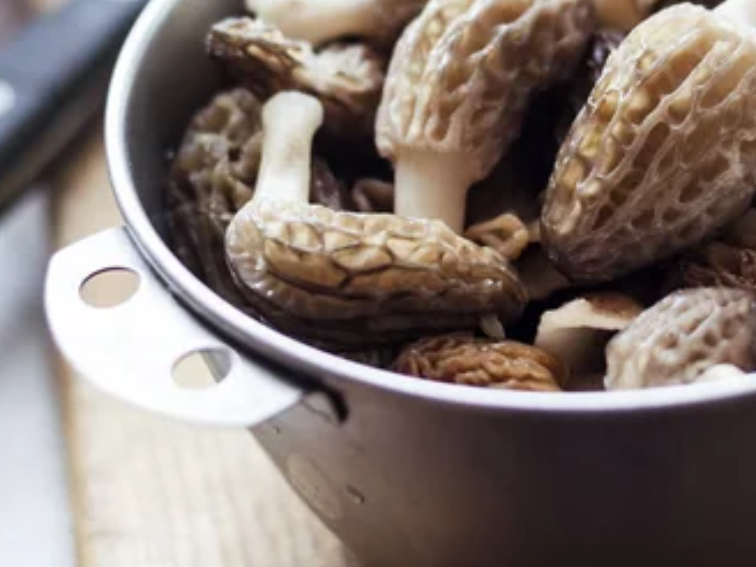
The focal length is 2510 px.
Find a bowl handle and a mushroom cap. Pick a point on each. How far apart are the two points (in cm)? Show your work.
Bowl handle: pixel (150, 339), depth ≈ 42.5 cm
Mushroom cap: pixel (365, 273), depth ≈ 45.0 cm
Gap in the image plane ≈ 3.7 cm
Depth gap = 45.0 − 42.5 = 2.5 cm
Total distance = √(gap in the image plane² + depth gap²) = √(3.7² + 2.5²) = 4.5 cm
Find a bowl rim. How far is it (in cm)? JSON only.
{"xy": [637, 399], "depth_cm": 40.2}
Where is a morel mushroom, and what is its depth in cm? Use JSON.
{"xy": [685, 118], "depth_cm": 44.8}
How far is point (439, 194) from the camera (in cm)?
48.1
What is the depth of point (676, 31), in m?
0.457
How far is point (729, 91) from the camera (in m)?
0.451
